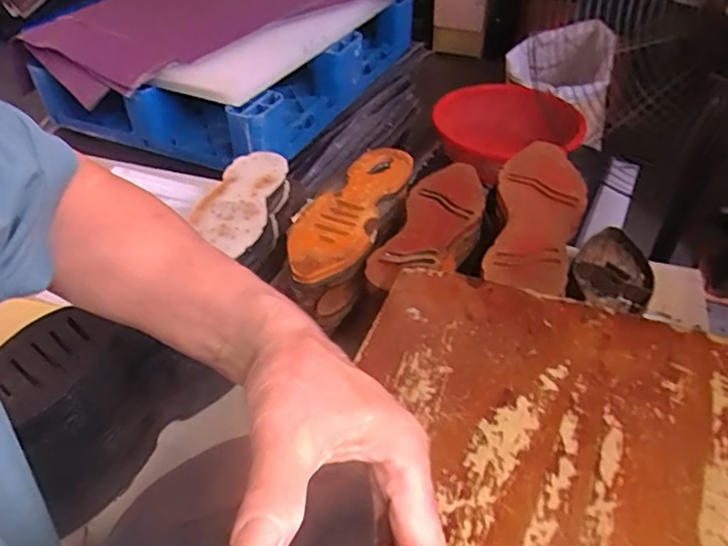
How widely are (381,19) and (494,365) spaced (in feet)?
4.403

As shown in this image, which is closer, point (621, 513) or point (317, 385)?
point (317, 385)

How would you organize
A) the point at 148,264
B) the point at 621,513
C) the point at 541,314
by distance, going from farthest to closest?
the point at 541,314, the point at 621,513, the point at 148,264

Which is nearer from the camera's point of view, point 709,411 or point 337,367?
point 337,367

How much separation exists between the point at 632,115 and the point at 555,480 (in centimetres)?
79.6

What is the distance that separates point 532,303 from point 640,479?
17.2 cm

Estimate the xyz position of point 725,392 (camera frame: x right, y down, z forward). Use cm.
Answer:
(27.9, 9.3, 43.4)

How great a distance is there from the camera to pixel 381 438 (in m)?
0.236

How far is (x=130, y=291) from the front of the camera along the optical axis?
12.91 inches

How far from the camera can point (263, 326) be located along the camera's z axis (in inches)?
11.09

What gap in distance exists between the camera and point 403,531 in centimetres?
22.4

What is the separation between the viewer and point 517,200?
0.729m

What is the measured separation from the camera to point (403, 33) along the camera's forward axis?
1550mm

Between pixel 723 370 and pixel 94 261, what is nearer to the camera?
pixel 94 261

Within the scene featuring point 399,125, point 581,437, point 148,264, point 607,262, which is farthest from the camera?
point 399,125

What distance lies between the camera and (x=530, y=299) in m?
0.517

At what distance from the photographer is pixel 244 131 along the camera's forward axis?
106.8cm

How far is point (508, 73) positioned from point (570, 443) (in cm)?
172.7

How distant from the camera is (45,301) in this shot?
52.6 centimetres

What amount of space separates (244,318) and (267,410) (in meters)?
0.074

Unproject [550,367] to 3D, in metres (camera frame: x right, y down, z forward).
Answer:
(0.152, 0.077, 0.458)

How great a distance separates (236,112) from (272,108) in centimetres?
6.9

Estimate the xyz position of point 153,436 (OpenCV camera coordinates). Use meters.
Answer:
(-0.235, 0.182, 0.629)
